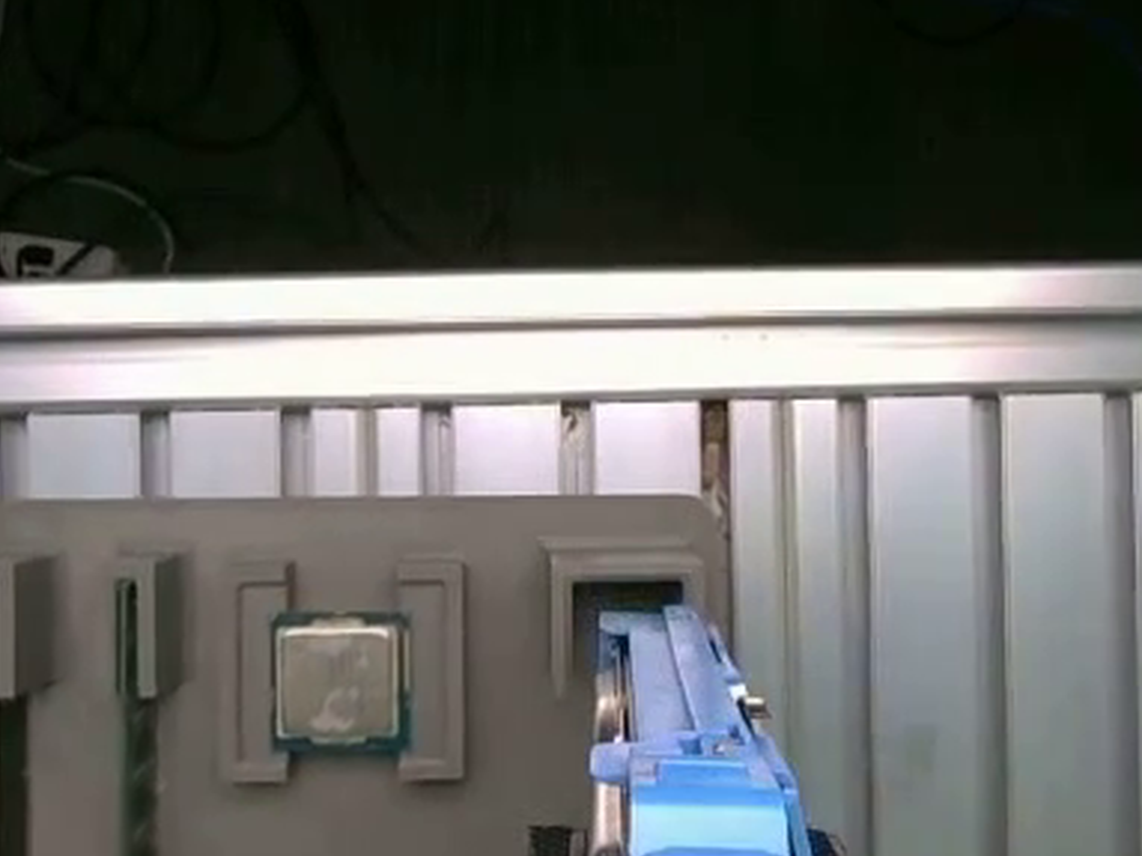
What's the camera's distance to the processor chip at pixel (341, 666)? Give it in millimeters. 314 mm.
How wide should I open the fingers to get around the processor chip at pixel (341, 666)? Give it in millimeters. 34 mm.
